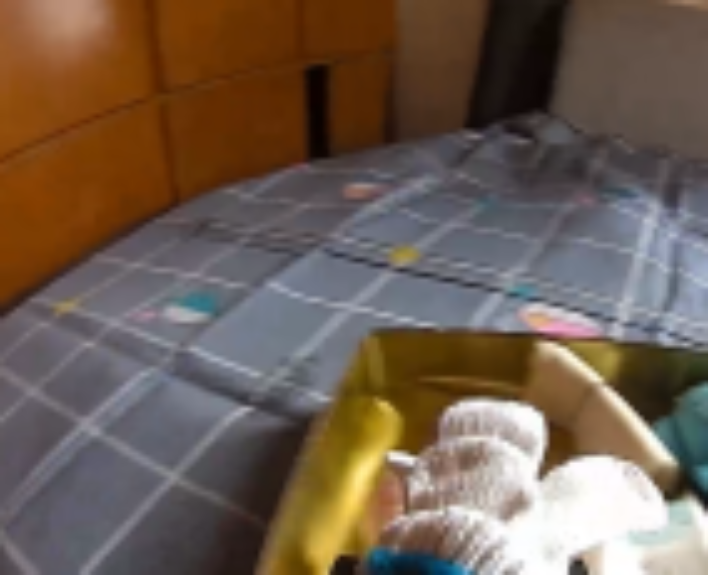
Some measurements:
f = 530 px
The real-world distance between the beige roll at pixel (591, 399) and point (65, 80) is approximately 0.79m.
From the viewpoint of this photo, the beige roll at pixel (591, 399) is 0.25m away.
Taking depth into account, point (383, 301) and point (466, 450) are 0.33m apart.
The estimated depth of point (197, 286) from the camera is 0.52m.
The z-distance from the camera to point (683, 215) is 0.60m.
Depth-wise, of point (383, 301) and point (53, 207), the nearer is point (383, 301).
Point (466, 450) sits 0.12m from the camera.
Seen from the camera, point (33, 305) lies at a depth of 0.56m.
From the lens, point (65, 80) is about 0.66m away.
